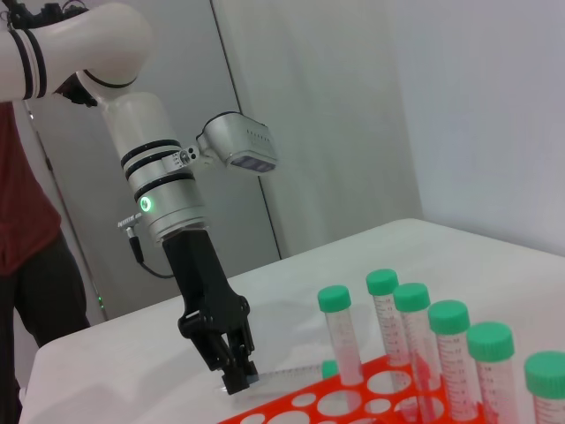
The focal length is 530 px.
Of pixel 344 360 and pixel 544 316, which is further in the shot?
pixel 544 316

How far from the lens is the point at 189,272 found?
508 mm

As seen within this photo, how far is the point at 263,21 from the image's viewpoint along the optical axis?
1627 mm

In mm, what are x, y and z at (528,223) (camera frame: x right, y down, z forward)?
(314, 13, 706)

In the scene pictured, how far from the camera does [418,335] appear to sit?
0.34 meters

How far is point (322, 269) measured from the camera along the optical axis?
834mm

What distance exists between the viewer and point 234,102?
6.769 feet

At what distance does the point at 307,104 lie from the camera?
60.80 inches

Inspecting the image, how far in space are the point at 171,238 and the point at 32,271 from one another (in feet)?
3.02

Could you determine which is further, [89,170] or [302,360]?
[89,170]

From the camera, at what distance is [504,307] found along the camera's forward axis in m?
0.57

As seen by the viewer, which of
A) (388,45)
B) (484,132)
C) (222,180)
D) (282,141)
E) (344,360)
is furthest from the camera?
(222,180)

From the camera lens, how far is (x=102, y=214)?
2.04 meters

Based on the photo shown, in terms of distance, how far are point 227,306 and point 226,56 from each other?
64.57 inches

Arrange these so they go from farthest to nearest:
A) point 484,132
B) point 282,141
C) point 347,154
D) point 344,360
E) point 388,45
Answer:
point 282,141 → point 347,154 → point 388,45 → point 484,132 → point 344,360

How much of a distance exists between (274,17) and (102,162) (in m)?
0.88

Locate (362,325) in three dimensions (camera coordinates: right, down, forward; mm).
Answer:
(86, 130, 624)

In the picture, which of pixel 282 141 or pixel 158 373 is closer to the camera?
pixel 158 373

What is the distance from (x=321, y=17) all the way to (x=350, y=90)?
0.19m

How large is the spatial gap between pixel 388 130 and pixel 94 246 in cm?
131.4

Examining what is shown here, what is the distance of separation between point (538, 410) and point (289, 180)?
1.67 m

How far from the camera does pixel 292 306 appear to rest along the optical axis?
72.2 cm

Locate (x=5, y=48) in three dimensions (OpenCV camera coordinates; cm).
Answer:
(-23.0, -13.5, 43.9)
